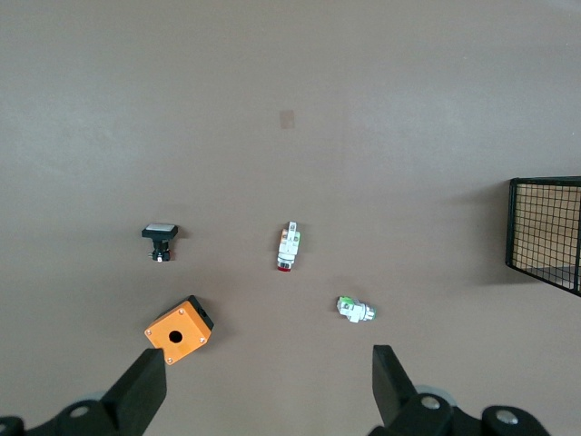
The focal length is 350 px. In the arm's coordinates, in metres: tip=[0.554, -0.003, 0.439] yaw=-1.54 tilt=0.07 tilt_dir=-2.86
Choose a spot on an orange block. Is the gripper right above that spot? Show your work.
Orange block: at (182, 331)
Spot straight below the gripper: (283, 218)
Gap right in the picture ≈ -0.164 m
Gap up in the picture ≈ -0.168 m
Picture right, in the arm's axes = (cos(yaw), sin(yaw)) = (cos(-1.54), sin(-1.54)) = (0.031, -1.000)
Picture up, in the arm's axes = (-sin(yaw), cos(yaw)) = (1.000, 0.031)
Move = gap right × picture right + gap up × picture up = -0.164 × (0.031, -1.000) + (-0.168) × (1.000, 0.031) = (-0.173, 0.159) m
Target = tip + move = (0.554, -0.003) + (-0.173, 0.159) = (0.381, 0.156) m
Distance to move = √((-0.173)² + 0.159²) = 0.235 m
Lined up (within 0.02 m)? 0.235 ≥ 0.02, so no
